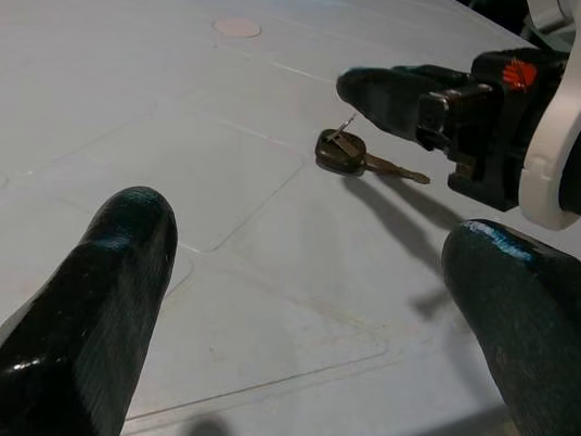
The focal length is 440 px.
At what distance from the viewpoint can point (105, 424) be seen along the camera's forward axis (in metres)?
0.068

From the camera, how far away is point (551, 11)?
0.526 ft

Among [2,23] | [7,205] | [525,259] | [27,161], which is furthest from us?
[2,23]

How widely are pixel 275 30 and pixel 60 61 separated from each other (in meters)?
0.217

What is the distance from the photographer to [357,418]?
17.8 centimetres

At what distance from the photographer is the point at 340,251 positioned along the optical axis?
0.241 meters

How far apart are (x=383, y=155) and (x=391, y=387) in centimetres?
17.0

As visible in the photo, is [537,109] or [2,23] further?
[2,23]

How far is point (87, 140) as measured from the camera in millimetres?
273

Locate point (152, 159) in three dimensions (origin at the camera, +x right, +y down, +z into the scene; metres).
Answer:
(-0.085, -0.036, 0.269)

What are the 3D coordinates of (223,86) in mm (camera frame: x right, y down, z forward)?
(-53, -106, 351)

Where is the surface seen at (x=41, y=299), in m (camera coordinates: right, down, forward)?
(-0.036, 0.012, 0.063)

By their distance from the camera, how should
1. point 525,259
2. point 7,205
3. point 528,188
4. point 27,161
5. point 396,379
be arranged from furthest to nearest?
point 27,161, point 7,205, point 396,379, point 528,188, point 525,259

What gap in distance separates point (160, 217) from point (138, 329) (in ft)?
0.076

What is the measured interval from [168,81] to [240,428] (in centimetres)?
26.7

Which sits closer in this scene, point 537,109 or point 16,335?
point 16,335

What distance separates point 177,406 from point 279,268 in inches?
3.21

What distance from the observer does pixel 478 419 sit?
0.193 m

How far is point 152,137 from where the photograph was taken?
0.938 feet

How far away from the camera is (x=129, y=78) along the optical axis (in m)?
0.338

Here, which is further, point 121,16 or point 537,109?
point 121,16

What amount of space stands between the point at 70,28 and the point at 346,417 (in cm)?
39.2

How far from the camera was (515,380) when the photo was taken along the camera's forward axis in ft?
0.259
